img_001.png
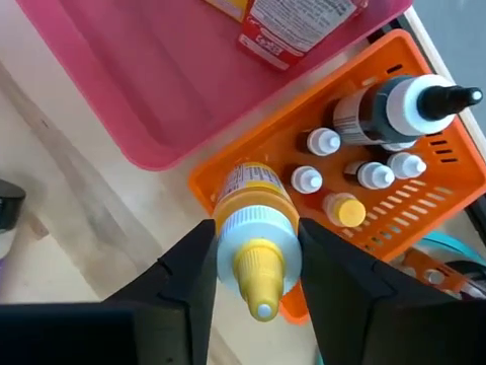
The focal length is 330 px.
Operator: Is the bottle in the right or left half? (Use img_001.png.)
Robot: right
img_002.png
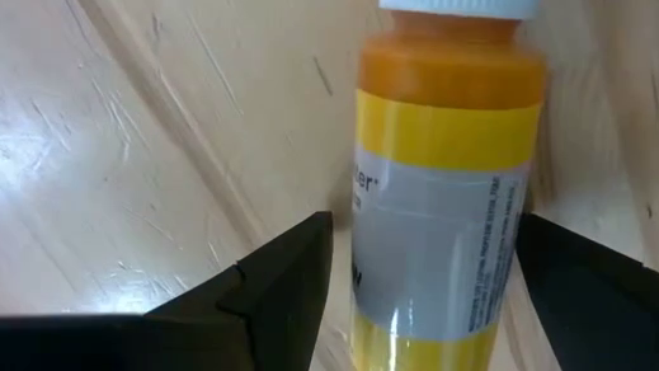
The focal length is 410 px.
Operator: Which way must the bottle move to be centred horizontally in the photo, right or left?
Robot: left
